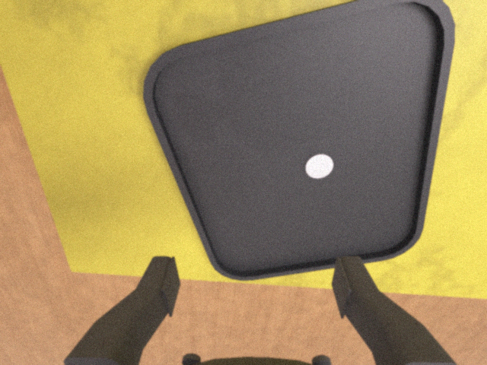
fingertip approach distance the coin at (319, 166):
11.6 centimeters.
the tray at (297, 109) offset left or right of the gripper:
3.2 centimeters to the right.
the coin at (319, 166) left-right offset from the fingertips:
5.4 centimeters to the right.
pixel (428, 259) horizontal offset from tool tip:
18.9 centimeters to the right.
fingertip-to-pixel (103, 249) distance:
22.1 centimeters.
the tray at (297, 109) forward offset from the fingertips along the tool axis:
11.7 centimeters.
